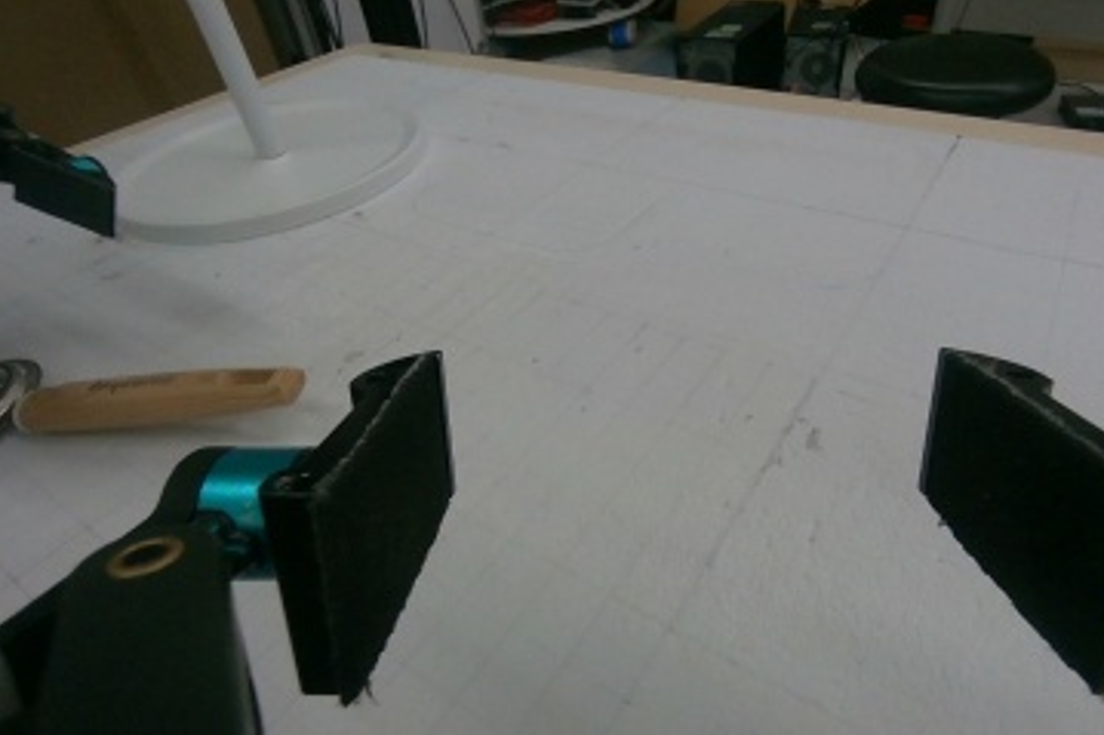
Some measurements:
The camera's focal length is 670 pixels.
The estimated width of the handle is 1.9 cm.
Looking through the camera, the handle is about 25.2 cm away.
